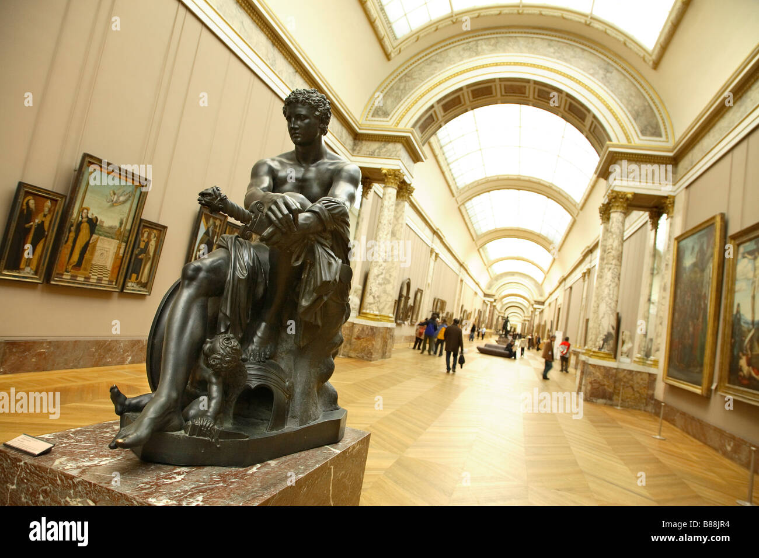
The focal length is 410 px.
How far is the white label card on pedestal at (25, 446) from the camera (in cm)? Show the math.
Edge pixels: (3, 443), (53, 445)
Real size ≈ 20.1 cm
Apparent size = √((53 − 3)² + (445 − 443)²) = 50 px
Depth = focal length × real size ÷ apparent size = 410 × 20.1 ÷ 50 = 164.8 cm
